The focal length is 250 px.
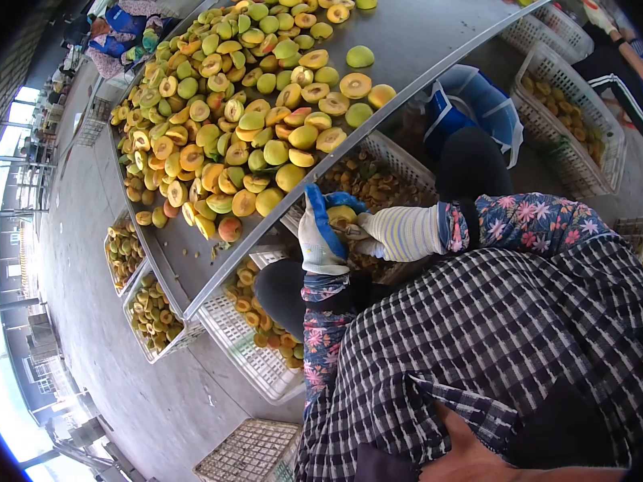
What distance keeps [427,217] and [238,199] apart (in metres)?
0.40

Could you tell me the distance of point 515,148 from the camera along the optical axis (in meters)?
0.48

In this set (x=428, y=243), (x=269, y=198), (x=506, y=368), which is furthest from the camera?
(x=269, y=198)

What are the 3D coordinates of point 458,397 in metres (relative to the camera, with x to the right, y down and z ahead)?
(0.101, 0.116, 0.136)

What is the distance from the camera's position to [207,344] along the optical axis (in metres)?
1.18

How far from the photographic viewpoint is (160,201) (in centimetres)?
71.3

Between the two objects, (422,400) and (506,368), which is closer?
(506,368)

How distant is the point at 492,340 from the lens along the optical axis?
0.529 feet

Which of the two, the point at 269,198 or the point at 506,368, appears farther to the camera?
the point at 269,198

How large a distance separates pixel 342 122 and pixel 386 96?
0.374 ft

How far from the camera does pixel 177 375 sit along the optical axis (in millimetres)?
1260

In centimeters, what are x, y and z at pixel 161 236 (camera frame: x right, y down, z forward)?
(-51.6, -1.7, 68.2)

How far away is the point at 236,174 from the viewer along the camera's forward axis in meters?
0.53

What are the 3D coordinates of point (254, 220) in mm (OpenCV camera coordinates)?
(-160, -49, 576)

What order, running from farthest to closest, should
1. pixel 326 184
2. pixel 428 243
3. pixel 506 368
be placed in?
1. pixel 326 184
2. pixel 428 243
3. pixel 506 368

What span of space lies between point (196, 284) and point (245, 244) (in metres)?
0.26

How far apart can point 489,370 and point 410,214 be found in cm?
22.2

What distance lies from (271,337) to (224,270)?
52.2cm

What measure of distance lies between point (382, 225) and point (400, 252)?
0.04 metres

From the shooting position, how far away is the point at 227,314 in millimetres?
928

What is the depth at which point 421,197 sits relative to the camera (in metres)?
0.76

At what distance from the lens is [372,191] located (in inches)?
32.15
